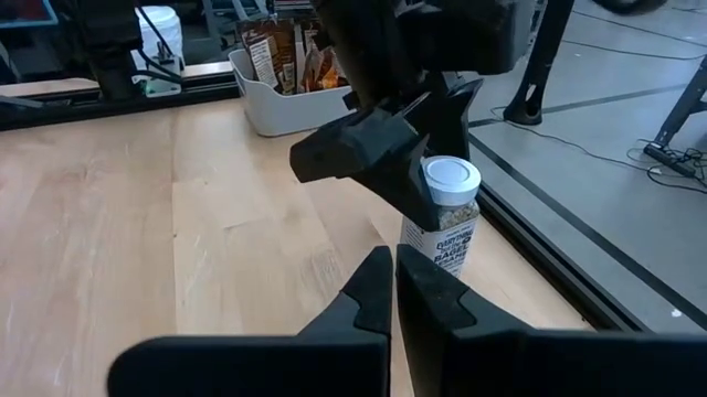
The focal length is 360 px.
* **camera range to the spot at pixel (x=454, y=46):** 19.6 cm
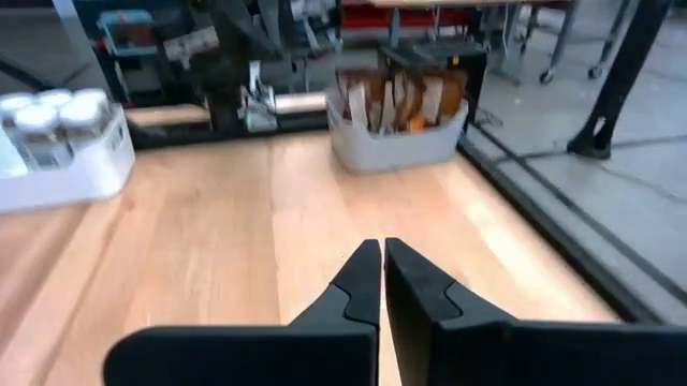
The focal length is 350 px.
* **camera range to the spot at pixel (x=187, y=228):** 41.9 cm
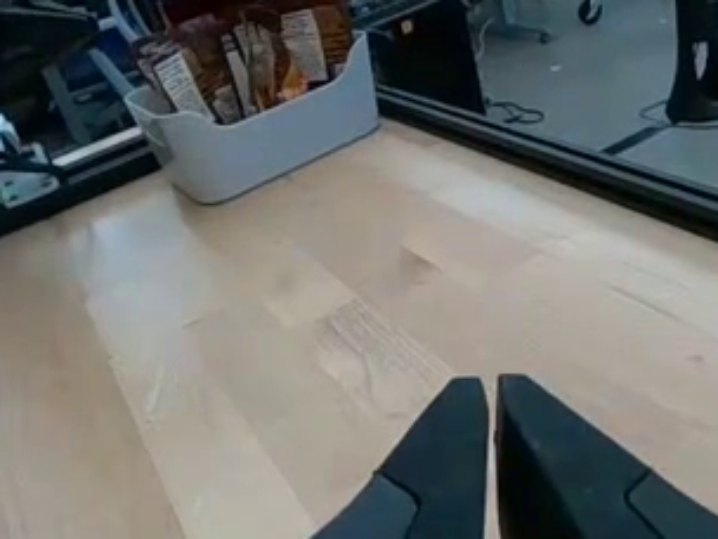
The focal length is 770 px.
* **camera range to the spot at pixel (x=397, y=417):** 34.8 cm
